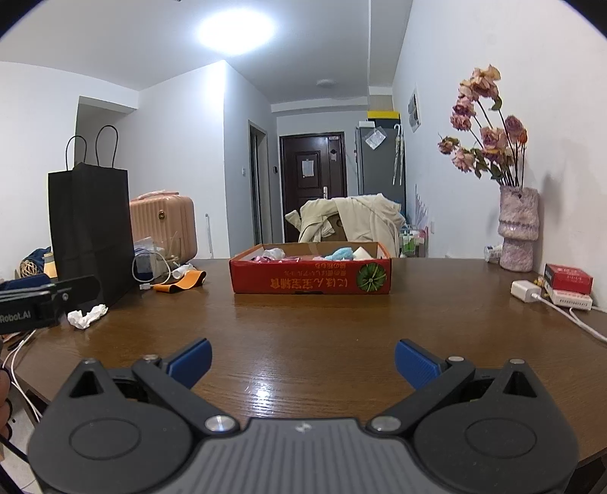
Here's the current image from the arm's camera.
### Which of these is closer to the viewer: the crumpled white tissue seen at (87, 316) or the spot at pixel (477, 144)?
The crumpled white tissue seen at (87, 316)

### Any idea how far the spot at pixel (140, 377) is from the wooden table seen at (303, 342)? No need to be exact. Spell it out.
Thirty-one centimetres

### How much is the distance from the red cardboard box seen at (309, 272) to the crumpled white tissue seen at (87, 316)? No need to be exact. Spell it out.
Forty-five centimetres

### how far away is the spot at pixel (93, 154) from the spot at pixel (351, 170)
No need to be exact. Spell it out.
Four hundred twenty-nine centimetres

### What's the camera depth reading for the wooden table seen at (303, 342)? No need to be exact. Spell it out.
Thirty-seven centimetres

